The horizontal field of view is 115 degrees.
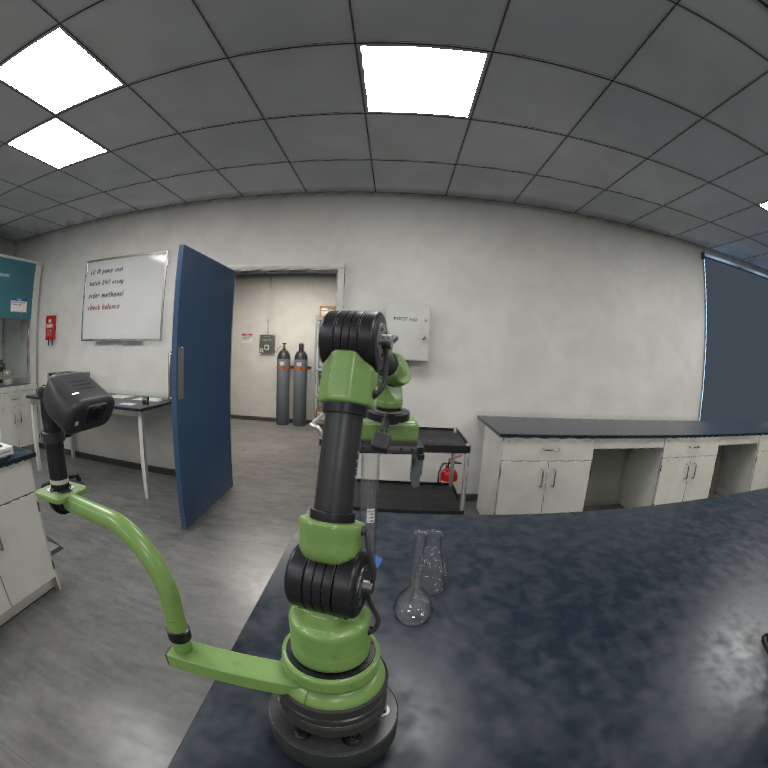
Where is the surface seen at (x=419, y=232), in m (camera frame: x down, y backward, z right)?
(-1.314, -3.139, 0.308)

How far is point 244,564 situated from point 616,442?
2.739 m

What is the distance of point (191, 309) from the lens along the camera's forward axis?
94.99 inches

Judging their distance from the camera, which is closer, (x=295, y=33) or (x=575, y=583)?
(x=575, y=583)

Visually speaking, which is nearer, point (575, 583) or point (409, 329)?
point (575, 583)

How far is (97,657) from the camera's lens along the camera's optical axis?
101.7cm

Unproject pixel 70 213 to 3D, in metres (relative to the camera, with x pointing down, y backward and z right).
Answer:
(-1.837, -2.859, -3.377)

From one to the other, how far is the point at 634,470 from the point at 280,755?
11.617 ft

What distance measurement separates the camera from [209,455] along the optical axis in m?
2.818

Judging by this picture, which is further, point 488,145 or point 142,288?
point 142,288

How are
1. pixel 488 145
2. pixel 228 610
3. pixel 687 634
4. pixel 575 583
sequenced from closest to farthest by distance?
pixel 687 634 < pixel 575 583 < pixel 228 610 < pixel 488 145

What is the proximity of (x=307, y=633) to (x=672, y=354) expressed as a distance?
418.0 centimetres

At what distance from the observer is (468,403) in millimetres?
3254

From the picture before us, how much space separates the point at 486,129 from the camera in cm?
194.9

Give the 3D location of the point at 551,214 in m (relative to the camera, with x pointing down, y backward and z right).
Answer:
(-1.571, -3.081, 1.552)

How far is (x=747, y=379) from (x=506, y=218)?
3508 millimetres

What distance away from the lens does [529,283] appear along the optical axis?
3147mm

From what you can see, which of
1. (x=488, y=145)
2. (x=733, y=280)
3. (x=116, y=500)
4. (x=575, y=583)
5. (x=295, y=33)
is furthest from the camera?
(x=733, y=280)

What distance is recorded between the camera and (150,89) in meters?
1.376

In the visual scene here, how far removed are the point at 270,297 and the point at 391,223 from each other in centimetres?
380.7

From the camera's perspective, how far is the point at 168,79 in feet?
4.375

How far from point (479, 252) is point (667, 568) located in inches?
114.37

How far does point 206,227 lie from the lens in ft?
10.438
